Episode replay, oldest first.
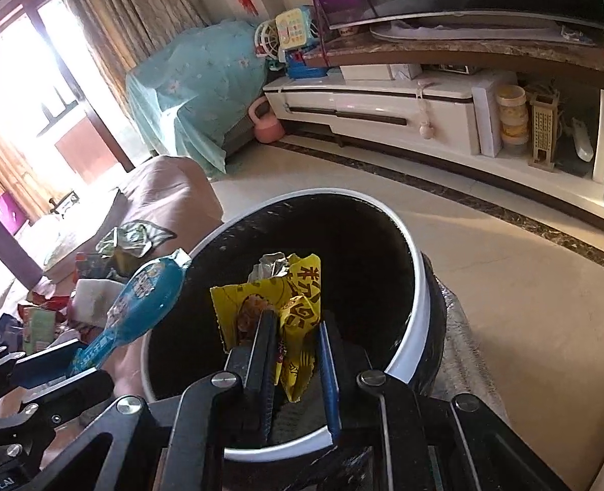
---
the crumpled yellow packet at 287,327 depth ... 0.109 m
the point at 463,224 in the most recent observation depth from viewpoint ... 0.778 m
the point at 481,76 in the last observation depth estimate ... 0.689 m
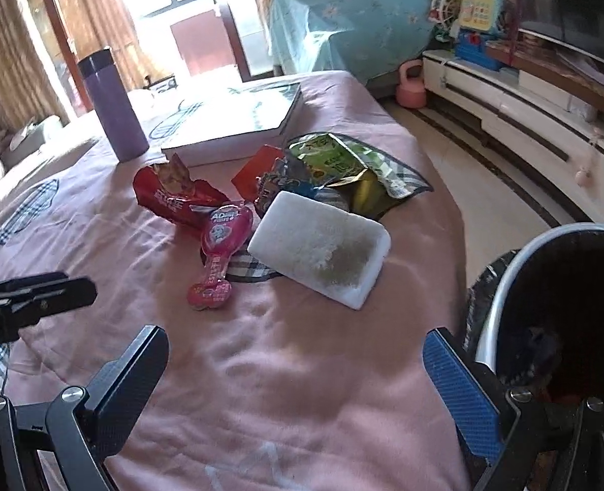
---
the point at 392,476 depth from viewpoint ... 0.106 m
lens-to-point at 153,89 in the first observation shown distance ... 1.511 m
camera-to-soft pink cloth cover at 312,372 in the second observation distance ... 0.155 m
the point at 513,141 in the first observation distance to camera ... 0.679 m
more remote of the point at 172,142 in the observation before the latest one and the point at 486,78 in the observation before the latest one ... The point at 172,142 in the observation before the latest one
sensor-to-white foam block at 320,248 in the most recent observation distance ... 0.177 m
